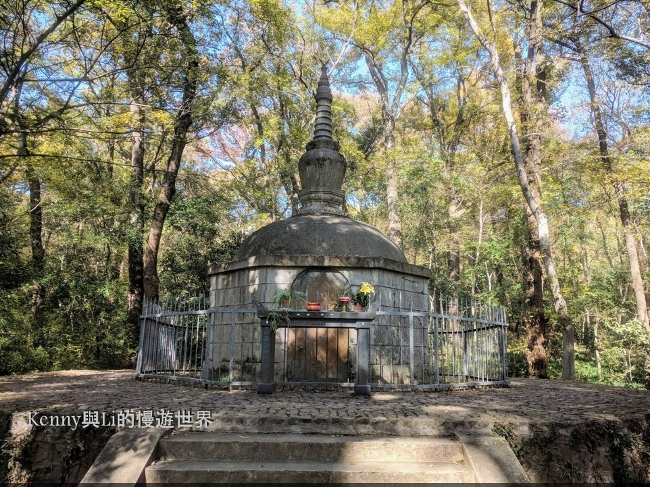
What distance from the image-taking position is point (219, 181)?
18.4m

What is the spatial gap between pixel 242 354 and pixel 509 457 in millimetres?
5573

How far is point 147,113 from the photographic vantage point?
386 inches

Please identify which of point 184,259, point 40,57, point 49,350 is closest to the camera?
point 40,57

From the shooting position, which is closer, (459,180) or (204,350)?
(204,350)

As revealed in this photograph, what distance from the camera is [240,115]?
670 inches

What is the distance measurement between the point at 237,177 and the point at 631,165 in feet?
53.1

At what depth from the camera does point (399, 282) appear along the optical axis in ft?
29.8

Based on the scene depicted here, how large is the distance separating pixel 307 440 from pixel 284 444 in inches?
9.0

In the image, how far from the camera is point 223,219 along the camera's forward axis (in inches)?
807

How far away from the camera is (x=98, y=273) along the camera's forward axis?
16.7 metres

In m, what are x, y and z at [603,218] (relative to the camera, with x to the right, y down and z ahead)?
(15.00, -1.35, 22.56)

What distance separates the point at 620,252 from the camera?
2540 cm

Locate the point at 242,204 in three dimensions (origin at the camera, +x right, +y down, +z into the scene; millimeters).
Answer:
(-4391, -2057, 22468)

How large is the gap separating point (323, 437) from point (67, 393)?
14.8 feet

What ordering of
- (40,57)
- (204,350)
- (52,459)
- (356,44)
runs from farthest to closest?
(356,44), (204,350), (40,57), (52,459)

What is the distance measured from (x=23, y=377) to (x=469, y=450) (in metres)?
9.38

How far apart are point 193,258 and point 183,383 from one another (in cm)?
835

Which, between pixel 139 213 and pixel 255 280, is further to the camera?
pixel 139 213

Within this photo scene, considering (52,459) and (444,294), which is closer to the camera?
(52,459)

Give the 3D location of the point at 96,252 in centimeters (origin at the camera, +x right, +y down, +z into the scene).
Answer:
(-939, 39, 1726)

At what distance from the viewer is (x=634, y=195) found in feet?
46.7

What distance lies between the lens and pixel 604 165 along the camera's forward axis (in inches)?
615
